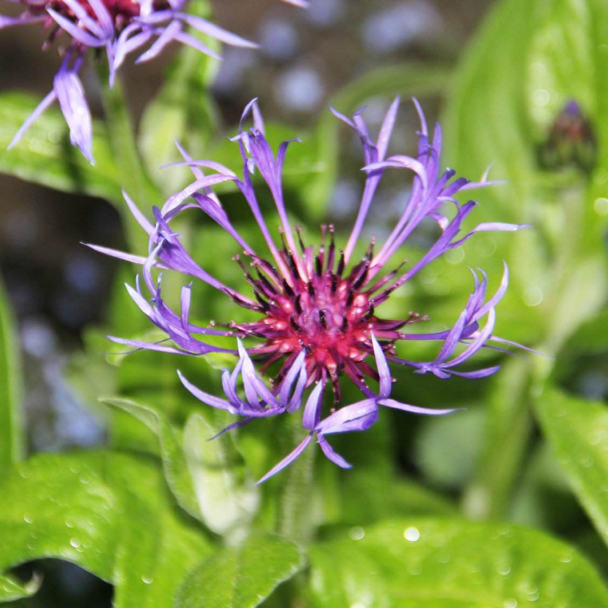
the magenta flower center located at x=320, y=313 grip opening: 2 centimetres.
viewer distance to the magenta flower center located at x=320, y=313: 17 centimetres.
